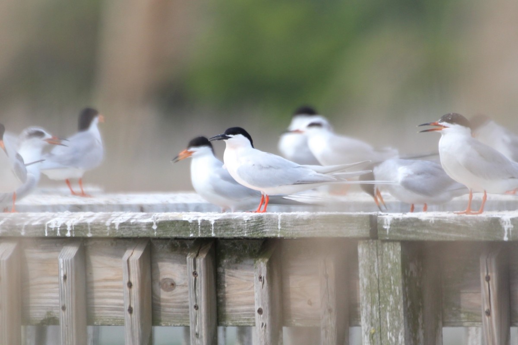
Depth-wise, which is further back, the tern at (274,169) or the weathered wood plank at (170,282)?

the tern

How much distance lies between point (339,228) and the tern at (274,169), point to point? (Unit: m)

roughly 0.42 meters

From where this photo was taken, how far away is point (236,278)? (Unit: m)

roughly 1.46 meters

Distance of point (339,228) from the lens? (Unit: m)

roughly 1.35 meters

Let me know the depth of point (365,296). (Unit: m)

roughly 1.35 meters

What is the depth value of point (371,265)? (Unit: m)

roughly 1.36 meters

